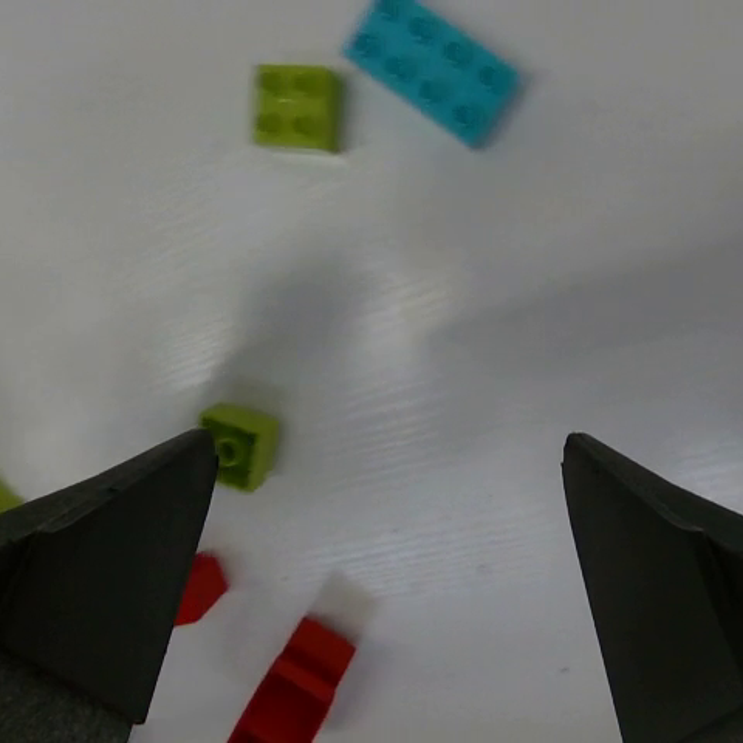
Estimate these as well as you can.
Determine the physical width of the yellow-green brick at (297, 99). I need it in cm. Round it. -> It's about 4 cm across.
